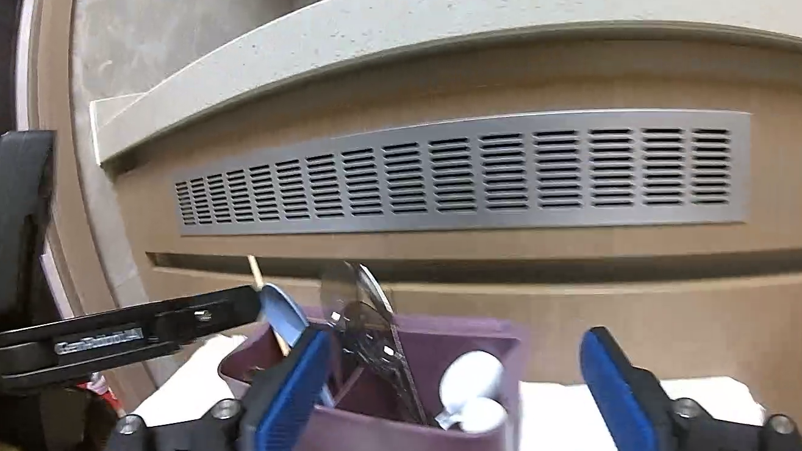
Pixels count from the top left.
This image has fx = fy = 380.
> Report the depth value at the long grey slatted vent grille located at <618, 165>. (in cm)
22.9 centimetres
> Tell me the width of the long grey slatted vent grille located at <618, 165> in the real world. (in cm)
7.7 centimetres
